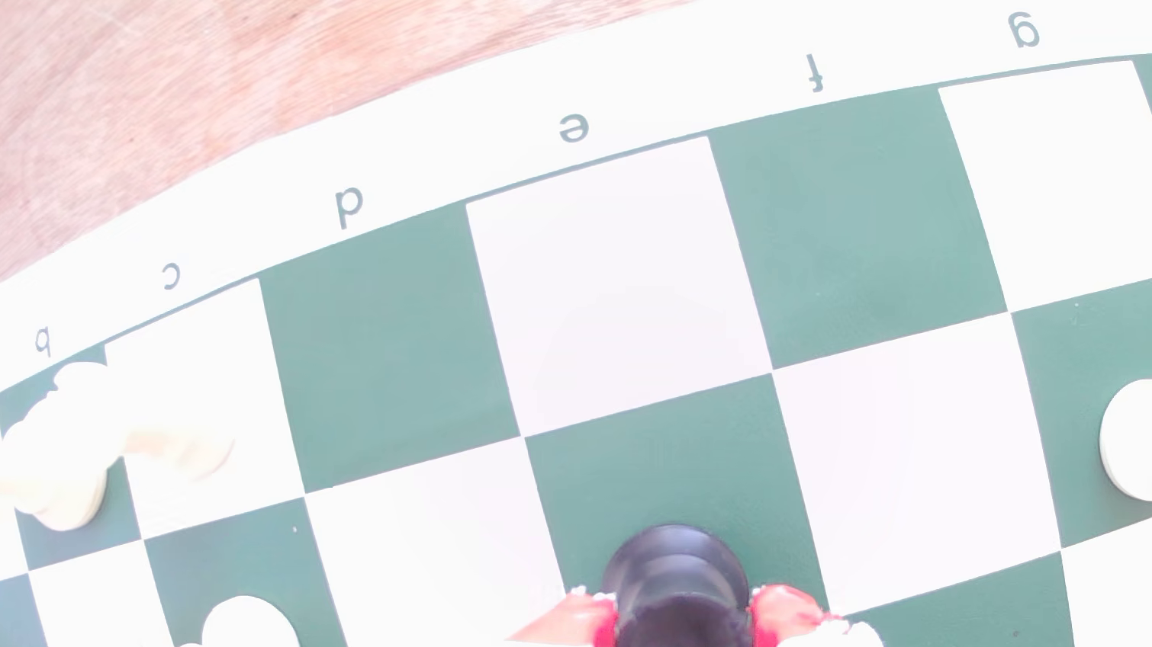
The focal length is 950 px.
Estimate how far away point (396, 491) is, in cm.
14.0
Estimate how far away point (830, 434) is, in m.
0.135
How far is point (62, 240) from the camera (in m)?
0.145
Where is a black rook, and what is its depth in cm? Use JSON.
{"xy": [675, 625], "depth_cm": 11.0}
